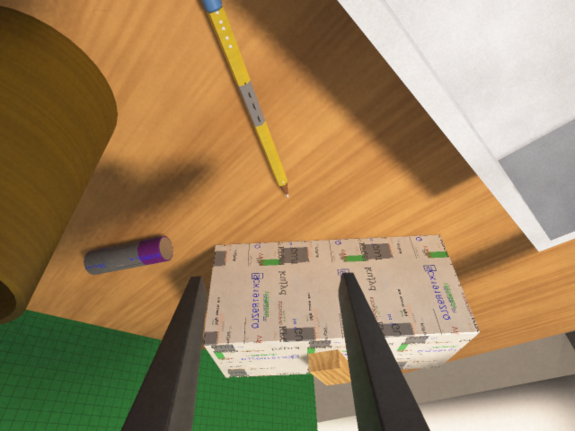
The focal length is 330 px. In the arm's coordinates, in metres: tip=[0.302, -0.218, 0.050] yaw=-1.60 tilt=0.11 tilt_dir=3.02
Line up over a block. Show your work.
Block: at (330, 367)
Where the gripper would land: (271, 103)
Offset right in the picture: about 0.041 m
Offset up in the picture: about -0.155 m
Picture right, in the arm's axes = (cos(yaw), sin(yaw)) = (cos(-1.60), sin(-1.60)) = (-0.029, -1.000)
Picture up, in the arm's axes = (-sin(yaw), cos(yaw)) = (1.000, -0.029)
Move = offset right * picture right + offset up * picture up = 0.041 * (-0.029, -1.000) + (-0.155) * (1.000, -0.029) = (-0.156, -0.037) m
New position = tip + move = (0.302, -0.218) + (-0.156, -0.037) = (0.146, -0.255) m
Length of the move = sqrt((-0.156)^2 + (-0.037)^2) = 0.160 m
Lined up before the move (within 0.02 m)? 0.160 >= 0.02, so no
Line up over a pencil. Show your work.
Pencil: at (244, 87)
Where the gripper would land: (271, 103)
Offset right in the picture: about -0.013 m
Offset up in the picture: about 0.014 m
Picture right, in the arm's axes = (cos(yaw), sin(yaw)) = (cos(-1.60), sin(-1.60)) = (-0.029, -1.000)
Picture up, in the arm's axes = (-sin(yaw), cos(yaw)) = (1.000, -0.029)
Move = offset right * picture right + offset up * picture up = -0.013 * (-0.029, -1.000) + 0.014 * (1.000, -0.029) = (0.014, 0.013) m
New position = tip + move = (0.302, -0.218) + (0.014, 0.013) = (0.316, -0.205) m
Length of the move = sqrt(0.014^2 + 0.013^2) = 0.019 m
Lined up before the move (within 0.02 m)? 0.019 < 0.02, so yes
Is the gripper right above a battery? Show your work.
Battery: at (128, 255)
Where the gripper would land: (271, 103)
Offset right in the picture: about -0.116 m
Offset up in the picture: about -0.125 m
Picture right, in the arm's axes = (cos(yaw), sin(yaw)) = (cos(-1.60), sin(-1.60)) = (-0.029, -1.000)
Picture up, in the arm's axes = (-sin(yaw), cos(yaw)) = (1.000, -0.029)
Move = offset right * picture right + offset up * picture up = -0.116 * (-0.029, -1.000) + (-0.125) * (1.000, -0.029) = (-0.122, 0.120) m
New position = tip + move = (0.302, -0.218) + (-0.122, 0.120) = (0.180, -0.098) m
Length of the move = sqrt((-0.122)^2 + 0.120^2) = 0.171 m
Lined up (within 0.02 m)? 0.171 >= 0.02, so no
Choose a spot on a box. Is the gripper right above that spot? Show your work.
Box: at (301, 310)
Where the gripper would land: (271, 103)
Offset right in the picture: about 0.020 m
Offset up in the picture: about -0.131 m
Picture right, in the arm's axes = (cos(yaw), sin(yaw)) = (cos(-1.60), sin(-1.60)) = (-0.029, -1.000)
Picture up, in the arm's axes = (-sin(yaw), cos(yaw)) = (1.000, -0.029)
Move = offset right * picture right + offset up * picture up = 0.020 * (-0.029, -1.000) + (-0.131) * (1.000, -0.029) = (-0.132, -0.016) m
New position = tip + move = (0.302, -0.218) + (-0.132, -0.016) = (0.170, -0.234) m
Length of the move = sqrt((-0.132)^2 + (-0.016)^2) = 0.133 m
Lined up (within 0.02 m)? 0.133 >= 0.02, so no
